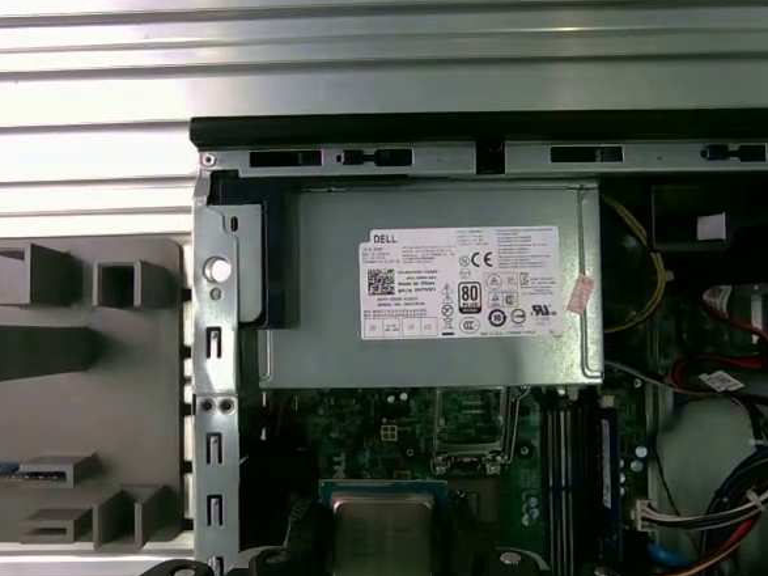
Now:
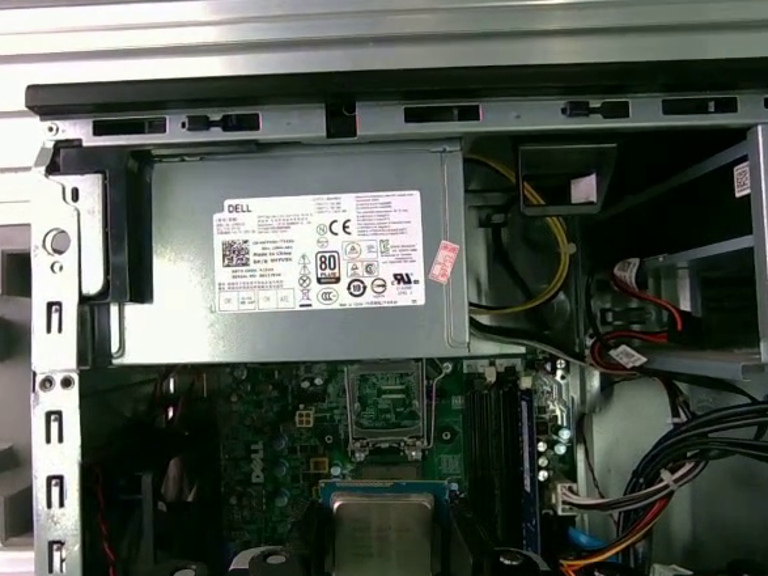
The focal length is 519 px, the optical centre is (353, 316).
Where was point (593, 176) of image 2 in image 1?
[723, 214]
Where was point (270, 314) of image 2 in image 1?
[413, 342]
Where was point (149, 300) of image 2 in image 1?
[296, 325]
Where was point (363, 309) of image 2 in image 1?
[503, 338]
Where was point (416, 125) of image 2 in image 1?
[562, 164]
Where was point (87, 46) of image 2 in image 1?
[173, 62]
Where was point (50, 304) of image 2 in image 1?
[209, 329]
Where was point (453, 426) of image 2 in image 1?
[531, 441]
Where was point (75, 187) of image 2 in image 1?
[234, 217]
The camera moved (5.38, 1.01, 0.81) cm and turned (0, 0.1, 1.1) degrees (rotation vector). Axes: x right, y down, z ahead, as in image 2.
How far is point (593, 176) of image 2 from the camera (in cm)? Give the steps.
Same point in image 1: (723, 214)
Lens distortion: small
Without the rotation = (723, 214) rotated by (0, -0.1, -1.1) degrees = (720, 207)
Parallax in x = 720 - 593 = 127 px
Pixels from centre = 720 - 353 = 367 px
Depth = (focal length * move right - pixels from centre * move ahead) / parallax = (519 * 5.38 - 367 * 0.81) / 127 = (2792.22 - 297.27) / 127 = 2494.95 / 127 = 19.6 cm
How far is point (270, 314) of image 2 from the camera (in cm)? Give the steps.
Same point in image 1: (413, 342)
Lens distortion: small
Without the rotation = (413, 342) rotated by (0, -0.1, -1.1) degrees = (413, 341)
Parallax in x = 413 - 270 = 143 px
Pixels from centre = 413 - 353 = 60 px
Depth = (focal length * move right - pixels from centre * move ahead) / parallax = (519 * 5.38 - 60 * 0.81) / 143 = (2792.22 - 48.6) / 143 = 2743.62 / 143 = 19.2 cm
